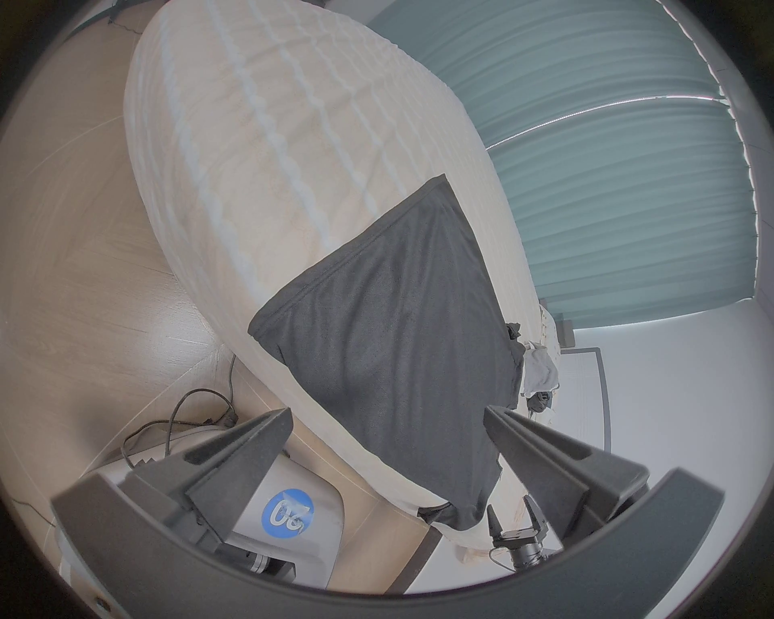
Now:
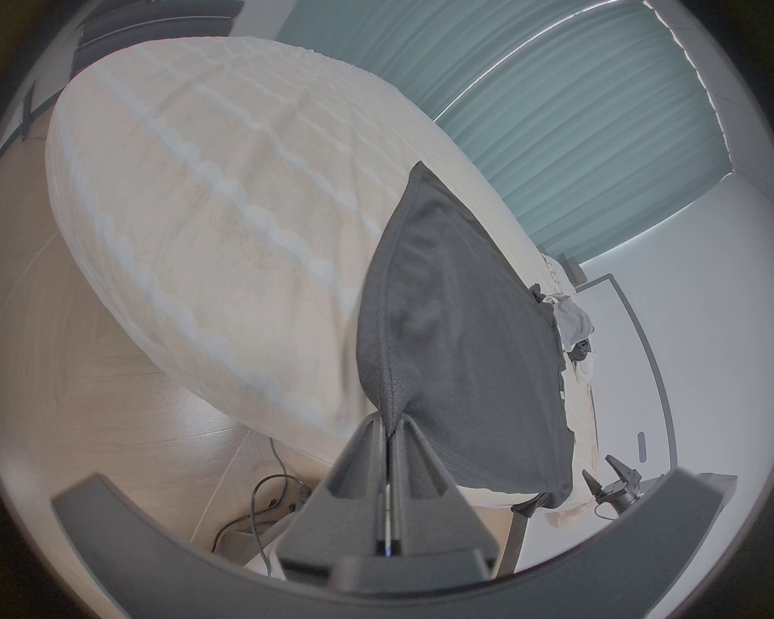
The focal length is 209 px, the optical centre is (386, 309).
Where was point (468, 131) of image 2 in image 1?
[515, 168]
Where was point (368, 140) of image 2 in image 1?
[402, 141]
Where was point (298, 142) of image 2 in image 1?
[341, 124]
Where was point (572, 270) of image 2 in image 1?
[564, 331]
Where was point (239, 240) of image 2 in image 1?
[270, 176]
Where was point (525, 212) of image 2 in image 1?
[541, 262]
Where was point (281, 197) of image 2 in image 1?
[311, 159]
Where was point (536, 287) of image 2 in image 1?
[515, 325]
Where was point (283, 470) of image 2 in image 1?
[228, 398]
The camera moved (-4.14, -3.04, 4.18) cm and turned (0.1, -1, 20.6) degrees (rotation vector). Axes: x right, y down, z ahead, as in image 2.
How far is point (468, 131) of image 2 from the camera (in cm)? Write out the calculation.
In image 1: (515, 168)
Lens distortion: too large to triangulate
Estimated depth ≈ 112.7 cm
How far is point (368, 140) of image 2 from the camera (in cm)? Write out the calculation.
In image 1: (402, 141)
Lens distortion: too large to triangulate
Estimated depth ≈ 24.6 cm
